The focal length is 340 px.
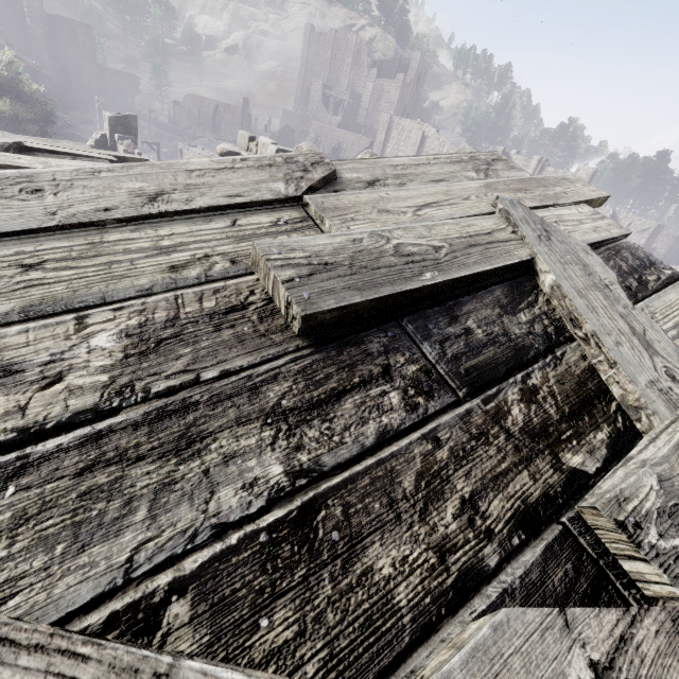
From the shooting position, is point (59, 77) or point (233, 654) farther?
point (59, 77)

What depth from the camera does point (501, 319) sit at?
2.14 metres

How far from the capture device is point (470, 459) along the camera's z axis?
149cm

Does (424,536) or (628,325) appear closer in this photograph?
(424,536)

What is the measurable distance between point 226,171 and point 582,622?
294cm

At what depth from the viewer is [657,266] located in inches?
121

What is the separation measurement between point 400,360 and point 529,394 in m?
0.72

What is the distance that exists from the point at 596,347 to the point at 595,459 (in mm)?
744

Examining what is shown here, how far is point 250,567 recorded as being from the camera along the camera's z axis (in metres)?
1.09

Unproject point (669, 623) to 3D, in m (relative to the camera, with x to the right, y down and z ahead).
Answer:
(1.03, 0.89, 1.06)

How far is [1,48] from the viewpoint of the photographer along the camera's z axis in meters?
31.2

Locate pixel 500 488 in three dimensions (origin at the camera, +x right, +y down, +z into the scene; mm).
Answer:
(679, 630, 1435)

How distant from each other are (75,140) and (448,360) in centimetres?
5502

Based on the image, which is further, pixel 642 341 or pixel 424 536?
pixel 642 341

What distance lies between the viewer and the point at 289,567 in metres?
1.11

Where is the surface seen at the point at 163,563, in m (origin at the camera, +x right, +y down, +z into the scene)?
(-0.54, 0.69, 1.05)

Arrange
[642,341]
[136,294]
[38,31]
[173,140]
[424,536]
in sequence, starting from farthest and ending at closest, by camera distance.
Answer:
[173,140] → [38,31] → [642,341] → [136,294] → [424,536]

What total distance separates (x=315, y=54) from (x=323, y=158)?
2995 inches

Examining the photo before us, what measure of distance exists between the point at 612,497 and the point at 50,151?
792 cm

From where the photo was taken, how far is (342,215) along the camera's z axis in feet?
7.77

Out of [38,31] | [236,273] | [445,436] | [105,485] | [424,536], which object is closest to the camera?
[105,485]

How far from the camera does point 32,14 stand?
40688 millimetres

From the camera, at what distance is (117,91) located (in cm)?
5766
